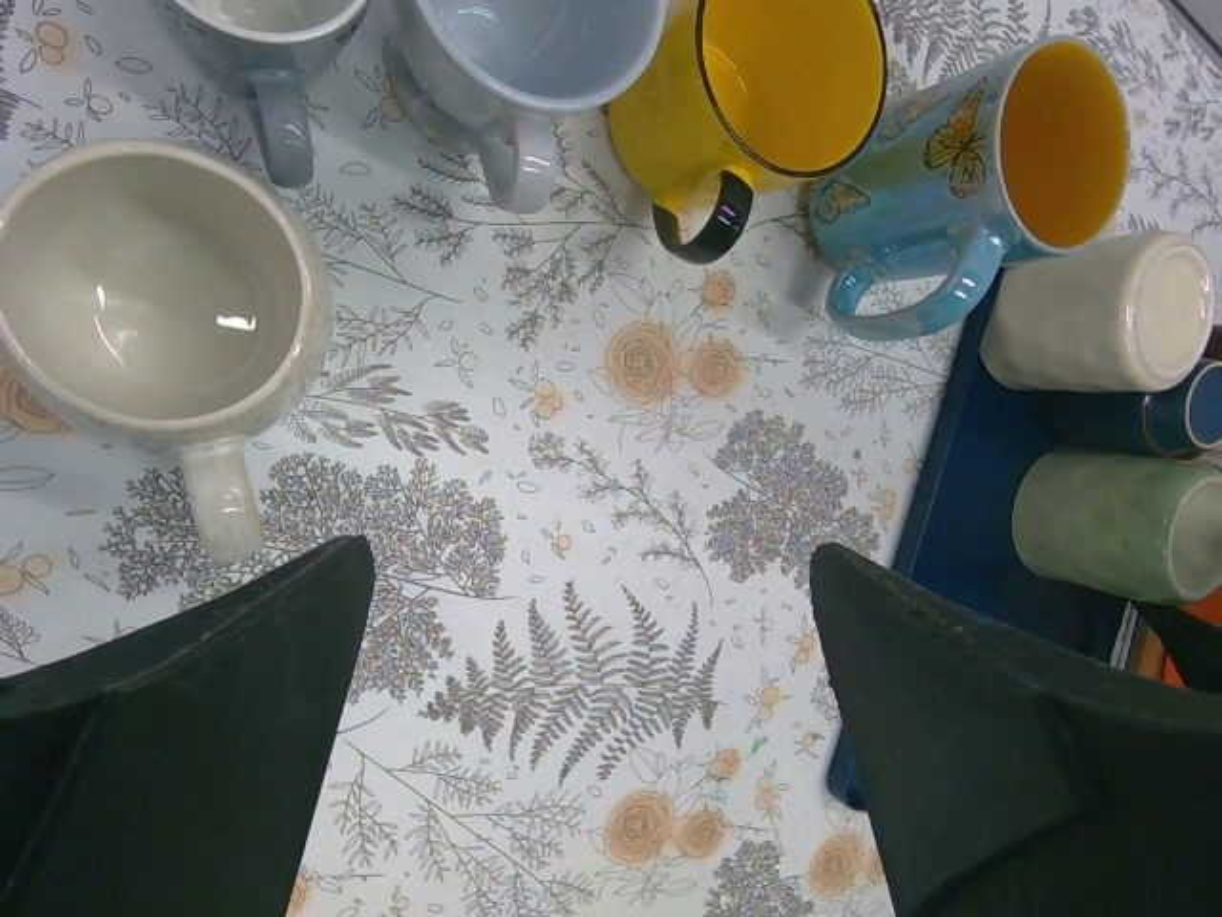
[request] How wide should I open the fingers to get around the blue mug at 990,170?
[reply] 8.6 cm.
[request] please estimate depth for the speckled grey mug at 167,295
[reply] 27.1 cm.
